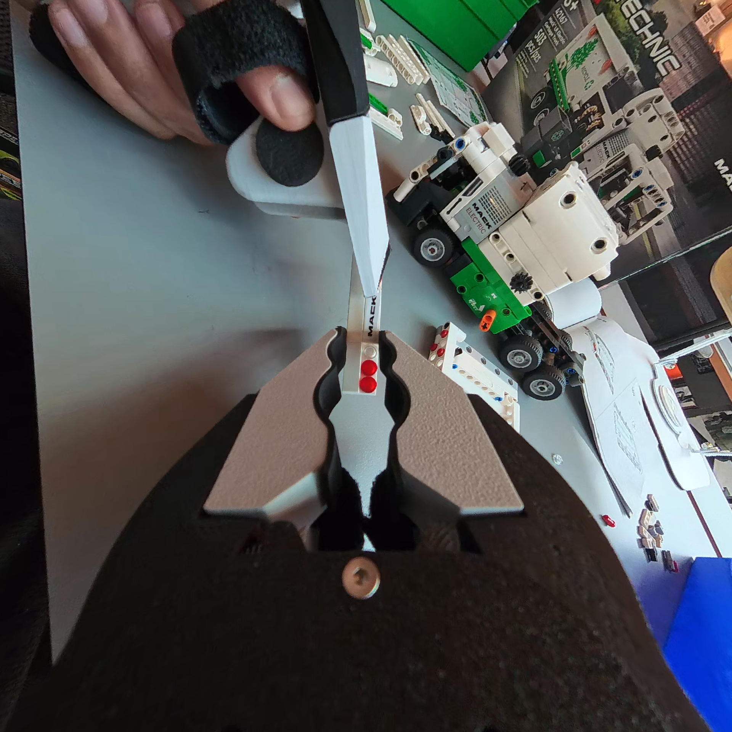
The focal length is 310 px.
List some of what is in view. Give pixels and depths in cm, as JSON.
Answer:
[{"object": "long white brick strip", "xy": [362, 368], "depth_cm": 14.2}, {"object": "printed box", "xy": [633, 79], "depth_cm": 35.4}, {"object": "green bin", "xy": [447, 23], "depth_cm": 41.1}, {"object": "matte grey worktop", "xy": [158, 277], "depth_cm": 12.9}]

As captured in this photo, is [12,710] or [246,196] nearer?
[12,710]

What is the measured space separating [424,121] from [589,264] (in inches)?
9.81

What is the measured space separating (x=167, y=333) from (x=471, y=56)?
0.606m

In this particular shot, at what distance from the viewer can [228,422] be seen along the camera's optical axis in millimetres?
84

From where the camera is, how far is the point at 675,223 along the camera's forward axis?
352 mm

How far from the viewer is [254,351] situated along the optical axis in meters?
0.142

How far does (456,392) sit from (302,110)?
0.363ft

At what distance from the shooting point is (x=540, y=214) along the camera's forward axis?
0.179 meters

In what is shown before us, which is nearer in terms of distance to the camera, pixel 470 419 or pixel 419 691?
pixel 419 691

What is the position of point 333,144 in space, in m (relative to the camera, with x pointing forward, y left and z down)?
(0.108, 0.011, -0.078)

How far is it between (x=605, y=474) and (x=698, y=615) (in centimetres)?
13.0

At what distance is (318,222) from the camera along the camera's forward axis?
0.192m

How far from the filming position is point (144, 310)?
12.2 cm

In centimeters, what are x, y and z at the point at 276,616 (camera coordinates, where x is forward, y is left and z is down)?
(4.5, 1.3, 3.7)

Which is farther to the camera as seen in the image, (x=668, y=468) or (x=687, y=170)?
(x=668, y=468)

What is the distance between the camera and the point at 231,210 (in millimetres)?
160

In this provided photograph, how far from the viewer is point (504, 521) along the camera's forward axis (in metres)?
0.062
